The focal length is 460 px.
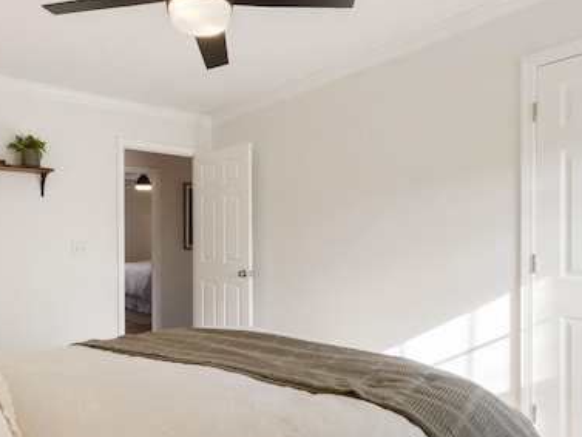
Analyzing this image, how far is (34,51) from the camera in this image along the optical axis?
2970 mm

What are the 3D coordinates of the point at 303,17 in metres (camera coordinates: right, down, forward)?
(0.06, -1.12, 2.70)

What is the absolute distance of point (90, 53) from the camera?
9.96ft

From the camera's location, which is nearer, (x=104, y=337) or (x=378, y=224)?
(x=378, y=224)

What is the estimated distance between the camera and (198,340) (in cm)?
201

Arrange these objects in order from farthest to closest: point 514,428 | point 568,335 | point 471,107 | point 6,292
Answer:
point 6,292 > point 471,107 > point 568,335 > point 514,428

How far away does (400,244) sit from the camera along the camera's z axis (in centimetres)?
309

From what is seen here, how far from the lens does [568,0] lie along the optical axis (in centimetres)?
249

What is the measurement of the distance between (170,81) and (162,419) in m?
3.03

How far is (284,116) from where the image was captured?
3.92m

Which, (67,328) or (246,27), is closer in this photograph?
(246,27)

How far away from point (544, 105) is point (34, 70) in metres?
3.25

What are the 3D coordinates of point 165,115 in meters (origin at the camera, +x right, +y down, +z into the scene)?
(-1.19, -0.96, 4.34)

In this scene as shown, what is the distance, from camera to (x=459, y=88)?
2.87 metres

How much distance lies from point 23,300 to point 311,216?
233 centimetres

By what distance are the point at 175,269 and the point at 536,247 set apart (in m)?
4.23

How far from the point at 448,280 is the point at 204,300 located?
232 centimetres

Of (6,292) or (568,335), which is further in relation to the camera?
(6,292)

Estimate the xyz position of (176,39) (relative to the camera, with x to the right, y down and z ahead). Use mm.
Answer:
(-722, -1107, 2908)

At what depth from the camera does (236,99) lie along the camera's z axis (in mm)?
4130

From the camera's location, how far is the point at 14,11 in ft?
8.09

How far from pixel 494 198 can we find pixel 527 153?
0.90 ft

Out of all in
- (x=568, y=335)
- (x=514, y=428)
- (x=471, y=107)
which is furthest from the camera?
(x=471, y=107)
